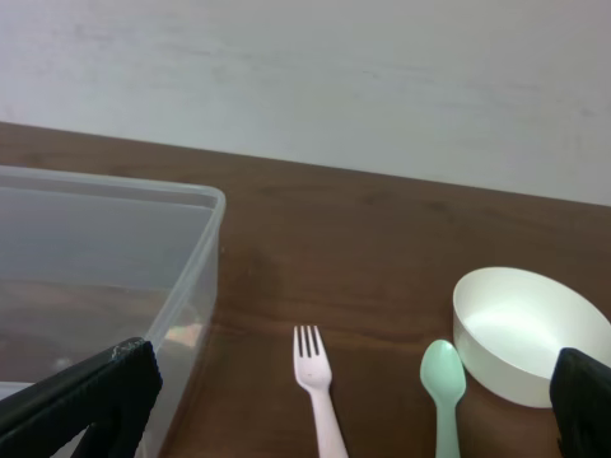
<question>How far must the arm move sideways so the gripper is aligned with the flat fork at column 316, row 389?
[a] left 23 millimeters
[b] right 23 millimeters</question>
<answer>[a] left 23 millimeters</answer>
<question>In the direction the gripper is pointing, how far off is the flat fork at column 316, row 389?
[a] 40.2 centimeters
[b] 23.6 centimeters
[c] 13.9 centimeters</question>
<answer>[c] 13.9 centimeters</answer>
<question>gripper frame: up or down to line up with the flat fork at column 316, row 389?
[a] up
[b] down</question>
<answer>[b] down</answer>
